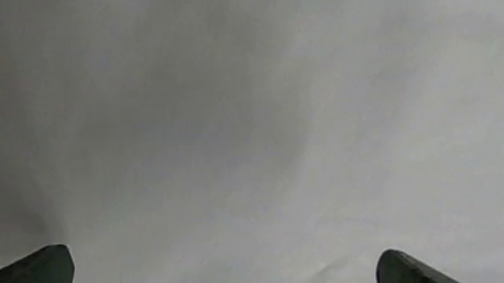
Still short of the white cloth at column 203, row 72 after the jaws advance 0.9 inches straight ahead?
yes

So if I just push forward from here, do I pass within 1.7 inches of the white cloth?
yes

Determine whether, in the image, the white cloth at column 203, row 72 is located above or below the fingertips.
above

